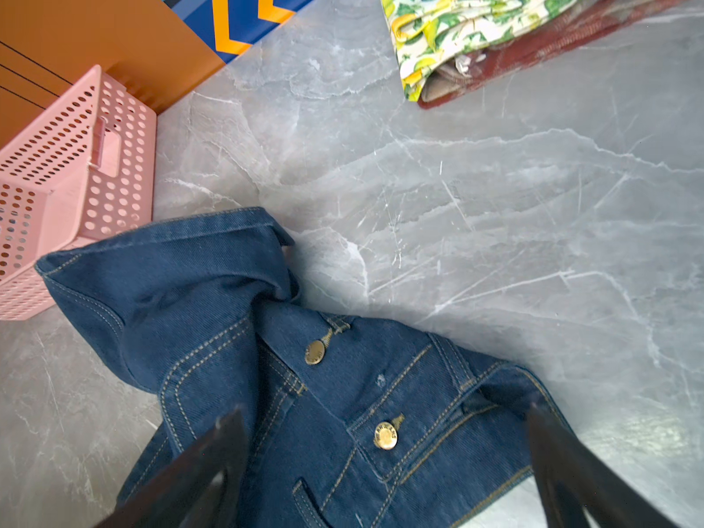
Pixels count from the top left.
(1) Sweeping across the image from its left edge, which of the denim skirt located at (293, 365) or the lemon-print skirt located at (453, 27) would the gripper draw level with first?
Solution: the denim skirt
(2) Pushing the denim skirt located at (293, 365) over toward the plaid skirt located at (544, 49): left or right, camera view?
Solution: right
(3) Would a line sliding down from the top of the photo reach the denim skirt located at (293, 365) before the plaid skirt located at (544, 49)?
Solution: no
